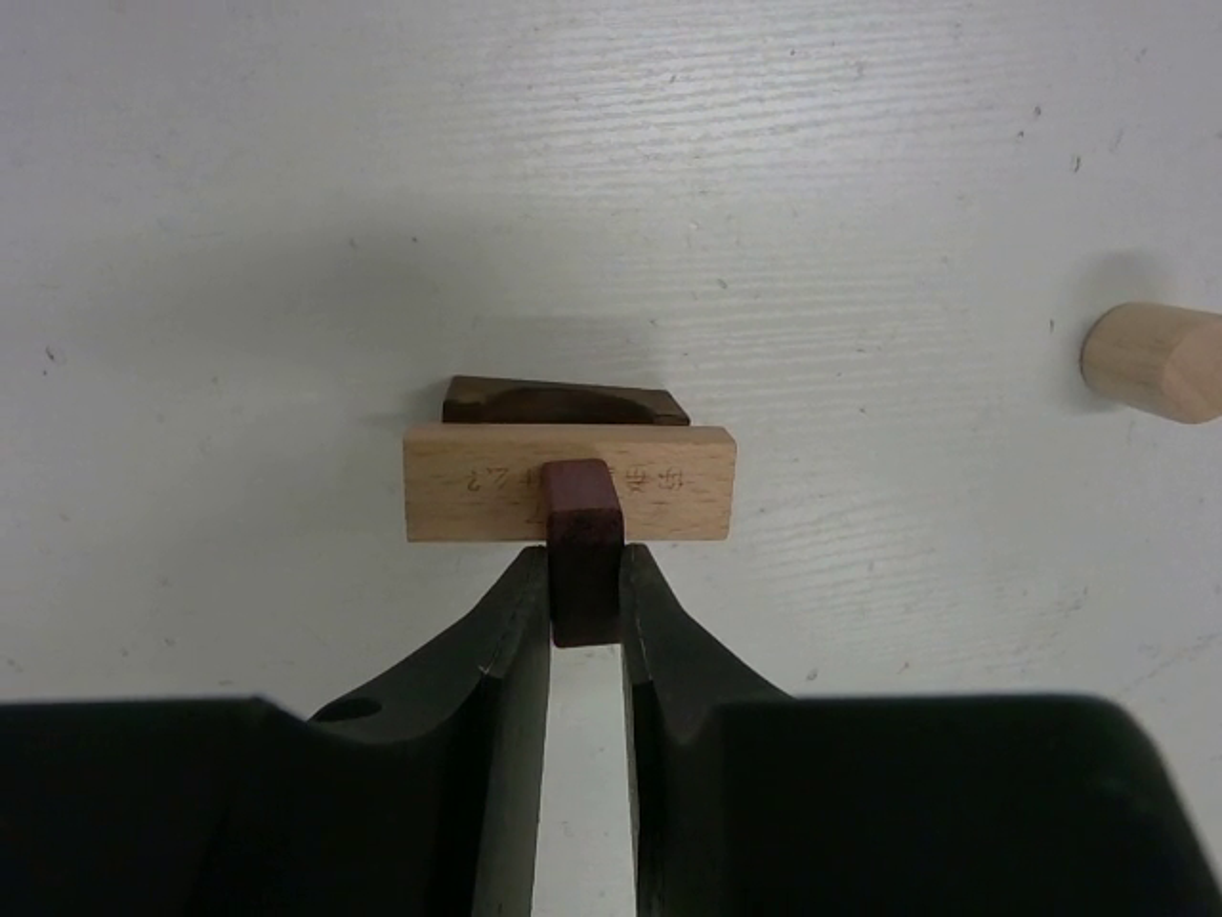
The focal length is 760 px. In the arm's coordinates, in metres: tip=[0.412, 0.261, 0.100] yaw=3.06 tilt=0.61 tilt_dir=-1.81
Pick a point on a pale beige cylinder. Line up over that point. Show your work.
Pale beige cylinder: pixel (1152, 358)
Spot straight below the gripper: (588, 561)
Offset right in the image: about 0.154 m
Offset up in the image: about 0.031 m
Image right, in the arm's axes = (cos(yaw), sin(yaw)) = (cos(3.06), sin(3.06)) = (-0.997, 0.082)
Image up, in the arm's axes = (-sin(yaw), cos(yaw)) = (-0.082, -0.997)
Move = offset right * image right + offset up * image up = 0.154 * (-0.997, 0.082) + 0.031 * (-0.082, -0.997) = (-0.156, -0.018) m
New position = tip + move = (0.412, 0.261) + (-0.156, -0.018) = (0.256, 0.243) m
Distance to move = sqrt((-0.156)^2 + (-0.018)^2) = 0.157 m
Already lined up (within 0.02 m)? 0.157 >= 0.02, so no
